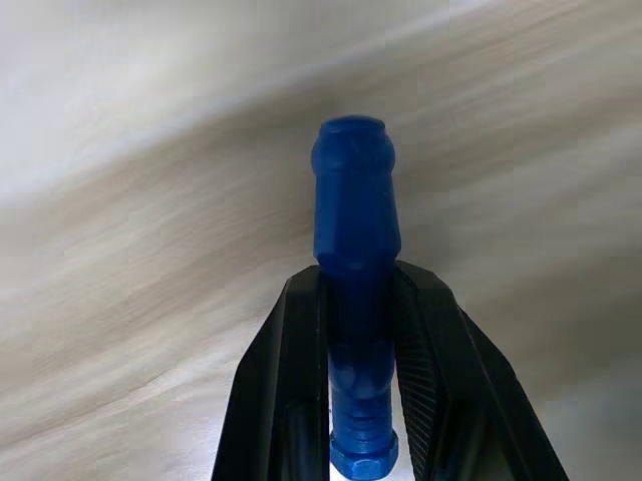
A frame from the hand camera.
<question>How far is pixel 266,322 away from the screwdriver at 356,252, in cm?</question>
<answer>2.3 cm.</answer>
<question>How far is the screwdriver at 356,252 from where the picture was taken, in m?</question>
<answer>0.083 m.</answer>
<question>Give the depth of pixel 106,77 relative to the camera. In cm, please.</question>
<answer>13.1 cm.</answer>
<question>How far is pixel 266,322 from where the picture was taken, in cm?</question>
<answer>7.4 cm.</answer>
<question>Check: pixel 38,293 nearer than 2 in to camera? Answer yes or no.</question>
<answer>No.</answer>
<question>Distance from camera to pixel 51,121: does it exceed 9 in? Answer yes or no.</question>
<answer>No.</answer>
